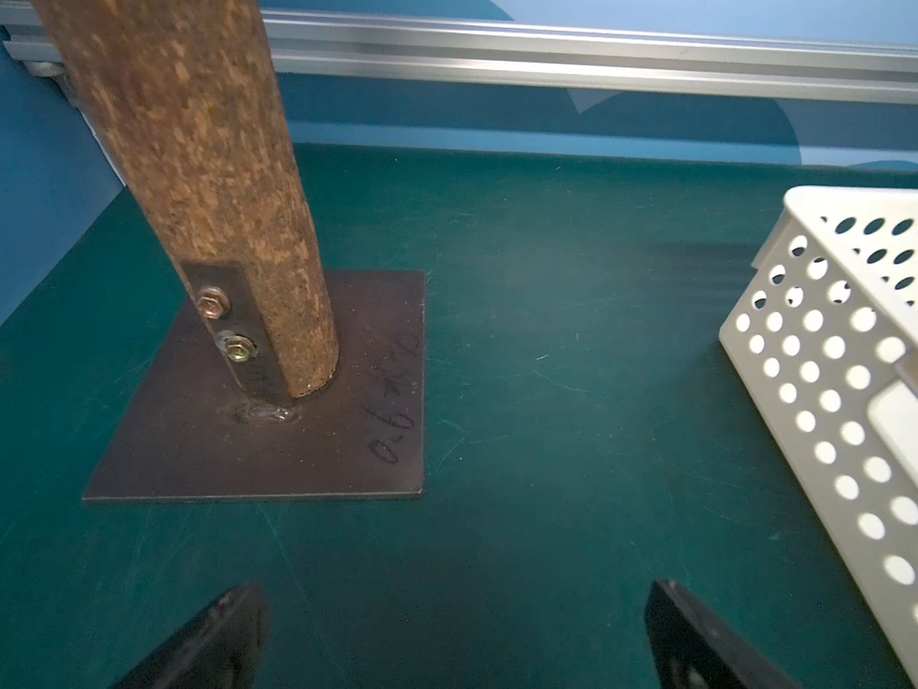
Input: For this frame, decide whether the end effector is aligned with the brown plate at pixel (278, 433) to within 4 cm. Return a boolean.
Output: false
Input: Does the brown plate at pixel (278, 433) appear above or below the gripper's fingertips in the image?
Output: above
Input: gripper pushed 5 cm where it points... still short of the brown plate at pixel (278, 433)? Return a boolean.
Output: true
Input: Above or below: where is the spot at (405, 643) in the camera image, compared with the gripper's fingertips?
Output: below
